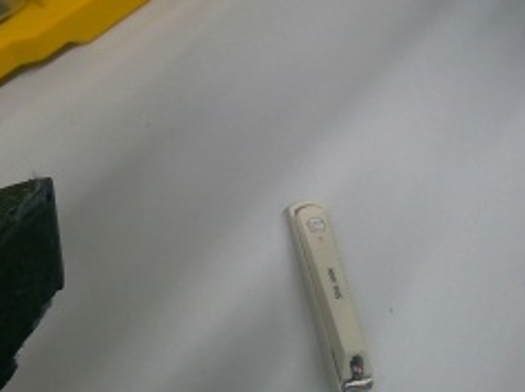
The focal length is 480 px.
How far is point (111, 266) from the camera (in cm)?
18.0
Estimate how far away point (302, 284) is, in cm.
18.4
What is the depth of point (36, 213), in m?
0.077
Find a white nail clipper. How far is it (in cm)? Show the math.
Pixel: (315, 244)
Edges: (307, 203), (355, 390)
Apparent size = sqrt((355 - 307)**2 + (390 - 203)**2) = 193 px
Real size ~ 7.0 cm
Distance = focal length * real size / apparent size = 480 * 7.0 / 193 = 17.4 cm
